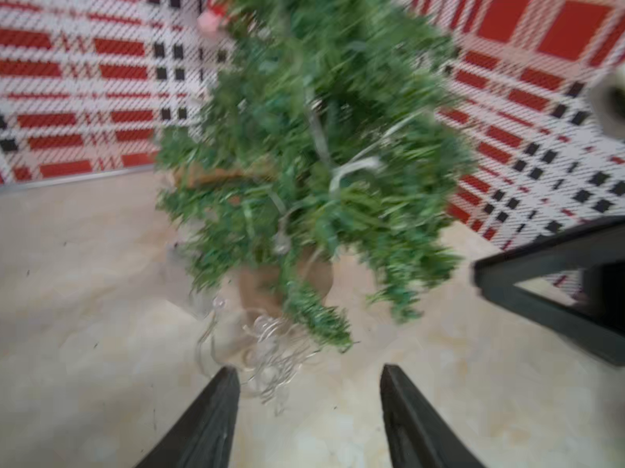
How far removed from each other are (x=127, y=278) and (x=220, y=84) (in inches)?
10.08

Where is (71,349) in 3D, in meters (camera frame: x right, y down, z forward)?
(-0.229, 0.102, 0.245)

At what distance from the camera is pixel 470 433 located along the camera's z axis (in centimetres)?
27.2

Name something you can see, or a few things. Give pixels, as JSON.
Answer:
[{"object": "string light", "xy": [266, 357]}]

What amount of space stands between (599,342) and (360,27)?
0.19m

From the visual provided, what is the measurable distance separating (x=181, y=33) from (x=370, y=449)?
1.992 feet

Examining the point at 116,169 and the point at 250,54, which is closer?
the point at 250,54

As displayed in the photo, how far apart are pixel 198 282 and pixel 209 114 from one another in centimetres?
10.8

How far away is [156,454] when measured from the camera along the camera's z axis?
0.06m

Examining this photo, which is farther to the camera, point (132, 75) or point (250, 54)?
point (132, 75)

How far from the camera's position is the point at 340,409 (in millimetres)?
262

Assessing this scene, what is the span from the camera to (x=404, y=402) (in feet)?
0.23

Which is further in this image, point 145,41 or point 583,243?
point 145,41

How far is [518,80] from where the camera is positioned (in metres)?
0.51

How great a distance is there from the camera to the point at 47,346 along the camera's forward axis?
0.24m

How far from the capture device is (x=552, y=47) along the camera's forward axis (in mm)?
463

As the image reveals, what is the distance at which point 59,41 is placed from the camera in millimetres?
356

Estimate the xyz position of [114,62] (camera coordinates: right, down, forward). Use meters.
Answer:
(-0.315, -0.255, 0.408)
